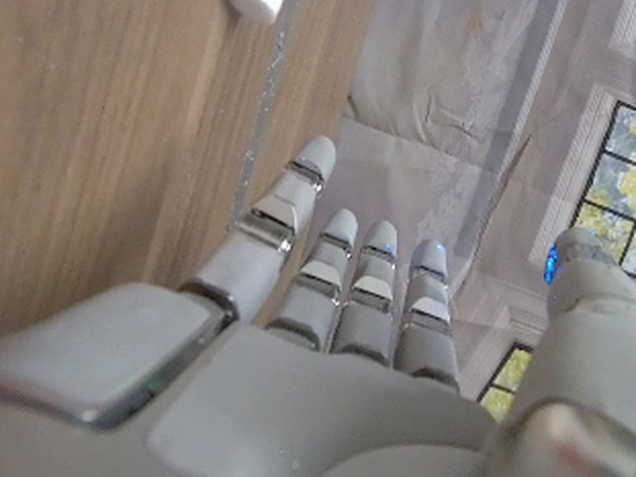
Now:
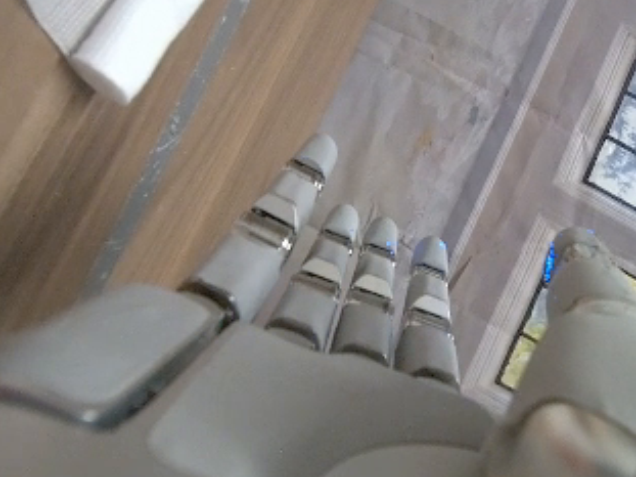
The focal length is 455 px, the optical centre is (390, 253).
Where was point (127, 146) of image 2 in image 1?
[255, 65]
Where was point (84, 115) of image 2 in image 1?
[234, 39]
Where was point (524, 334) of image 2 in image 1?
[587, 201]
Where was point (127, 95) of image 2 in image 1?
[273, 11]
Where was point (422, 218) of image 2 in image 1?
[479, 103]
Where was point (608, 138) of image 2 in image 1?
out of view
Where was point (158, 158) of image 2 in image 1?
[271, 74]
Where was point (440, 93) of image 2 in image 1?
out of view
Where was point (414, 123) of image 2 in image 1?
[462, 7]
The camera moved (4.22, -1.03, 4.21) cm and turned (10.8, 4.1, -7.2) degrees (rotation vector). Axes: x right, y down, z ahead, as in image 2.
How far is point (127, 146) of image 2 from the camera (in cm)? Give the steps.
Match in image 1: (255, 65)
Lens distortion: small, but non-square pixels can throw off triangulation
Depth ≈ 21.6 cm
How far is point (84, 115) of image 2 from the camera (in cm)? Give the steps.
Match in image 1: (234, 39)
Lens distortion: small, but non-square pixels can throw off triangulation
Depth ≈ 18.3 cm
